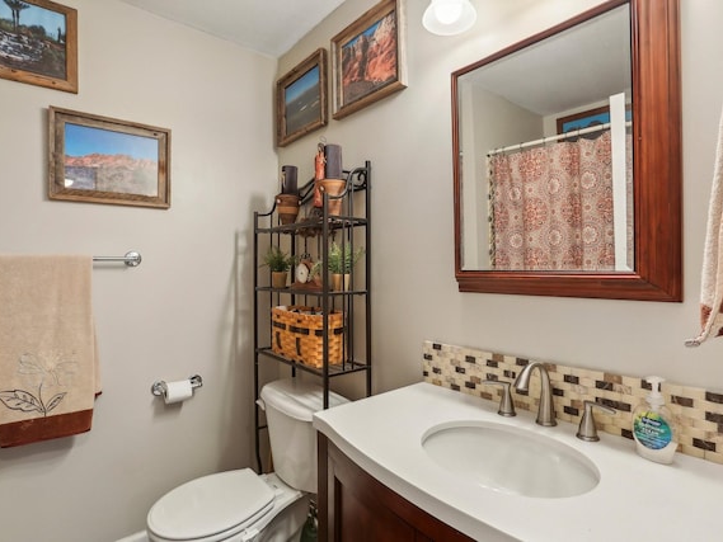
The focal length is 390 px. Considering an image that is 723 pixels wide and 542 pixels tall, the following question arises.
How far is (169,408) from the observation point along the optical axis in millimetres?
1781

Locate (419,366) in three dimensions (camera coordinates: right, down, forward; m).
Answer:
(0.21, 0.33, 1.35)

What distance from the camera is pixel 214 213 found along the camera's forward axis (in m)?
1.91

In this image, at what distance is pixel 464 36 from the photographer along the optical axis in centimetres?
119

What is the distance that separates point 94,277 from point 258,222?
75 cm

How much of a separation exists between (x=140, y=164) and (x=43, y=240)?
0.47 m

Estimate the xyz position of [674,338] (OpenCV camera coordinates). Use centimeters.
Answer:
(65, 14, 78)

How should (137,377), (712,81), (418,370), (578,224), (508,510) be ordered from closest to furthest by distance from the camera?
(508,510) < (712,81) < (578,224) < (418,370) < (137,377)

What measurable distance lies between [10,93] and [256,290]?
115cm

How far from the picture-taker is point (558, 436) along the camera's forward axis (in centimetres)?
88

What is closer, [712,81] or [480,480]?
[712,81]

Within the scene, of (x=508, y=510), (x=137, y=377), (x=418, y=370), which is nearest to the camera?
(x=508, y=510)

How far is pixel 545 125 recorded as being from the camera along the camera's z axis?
983mm

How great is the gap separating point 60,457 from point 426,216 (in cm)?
166

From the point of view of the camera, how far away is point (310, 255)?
1.87 m

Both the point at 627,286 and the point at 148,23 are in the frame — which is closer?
the point at 627,286

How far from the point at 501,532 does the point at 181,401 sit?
1.63m

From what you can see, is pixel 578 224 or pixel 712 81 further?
pixel 578 224

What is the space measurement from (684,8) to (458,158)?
582 millimetres

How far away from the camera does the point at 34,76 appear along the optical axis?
1.51 metres

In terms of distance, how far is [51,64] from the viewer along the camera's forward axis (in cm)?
155

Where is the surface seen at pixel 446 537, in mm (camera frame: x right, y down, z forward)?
(141, 437, 633)

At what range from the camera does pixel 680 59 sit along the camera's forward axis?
769mm
